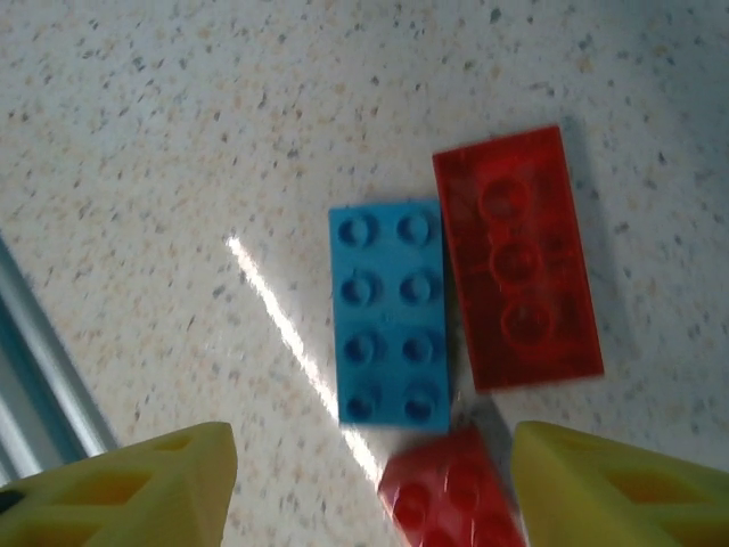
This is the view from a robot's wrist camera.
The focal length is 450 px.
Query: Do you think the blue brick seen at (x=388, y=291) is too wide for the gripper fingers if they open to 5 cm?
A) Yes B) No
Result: B
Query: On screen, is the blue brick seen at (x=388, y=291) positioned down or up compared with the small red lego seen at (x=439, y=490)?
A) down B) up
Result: B
